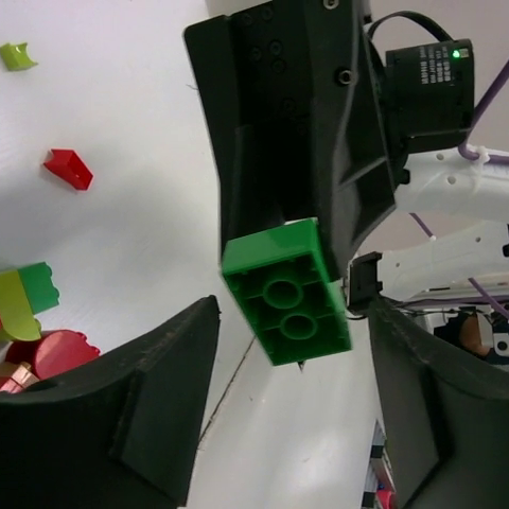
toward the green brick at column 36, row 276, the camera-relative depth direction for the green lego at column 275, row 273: farther
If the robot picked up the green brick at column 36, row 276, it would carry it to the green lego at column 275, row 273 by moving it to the right in the frame.
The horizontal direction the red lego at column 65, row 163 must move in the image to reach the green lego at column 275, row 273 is right.
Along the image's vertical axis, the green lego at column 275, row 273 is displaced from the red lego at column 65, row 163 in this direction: down.
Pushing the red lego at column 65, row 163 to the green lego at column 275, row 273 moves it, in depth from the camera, closer
